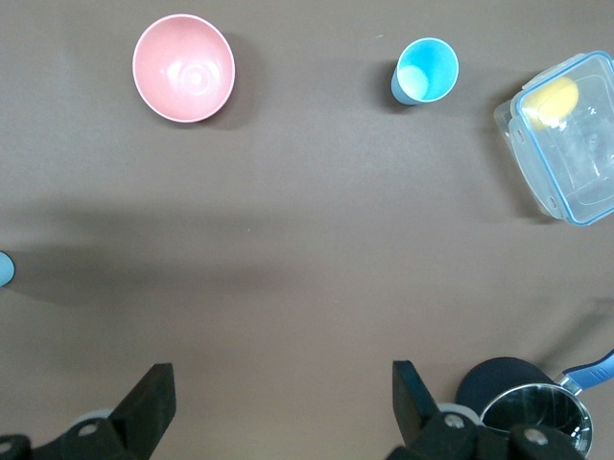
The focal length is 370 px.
Question: Can you estimate how wide the pink bowl actually is?
[a] 7 cm [b] 26 cm [c] 13 cm
Answer: c

Question: Checking: how far is the pink bowl at [182, 61] from the cup at [425, 76]?
[a] 34 cm [b] 17 cm [c] 9 cm [d] 5 cm
Answer: a

Question: What's the depth to the cup at [425, 76]?
[a] 101 cm [b] 197 cm [c] 382 cm [d] 52 cm
Answer: d

Question: What distance separates the pink bowl from the camera?
[a] 52 cm [b] 27 cm
Answer: a

